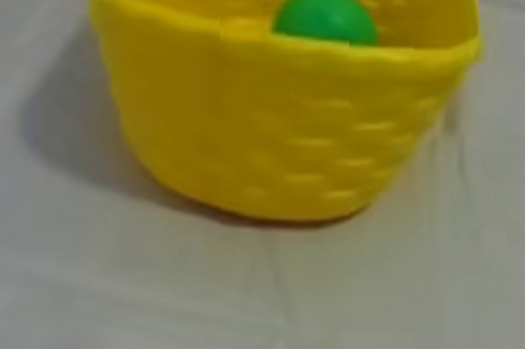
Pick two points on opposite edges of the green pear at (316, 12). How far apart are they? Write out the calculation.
Actual size ~ 5.7 cm
Opposite edges: (281, 7), (373, 20)
Size in pixels = sqrt((373 - 281)**2 + (20 - 7)**2) = 93 px
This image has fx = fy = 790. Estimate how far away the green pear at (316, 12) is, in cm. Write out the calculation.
Distance from the camera = focal length * actual size / size in pixels = 790 * 5.7 / 93 = 48.4 cm
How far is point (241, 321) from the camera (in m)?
0.366
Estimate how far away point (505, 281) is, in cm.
42.3
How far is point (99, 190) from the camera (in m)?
0.403
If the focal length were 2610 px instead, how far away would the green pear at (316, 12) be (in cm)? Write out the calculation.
Distance from the camera = focal length * actual size / size in pixels = 2610 * 5.7 / 93 = 160.0 cm
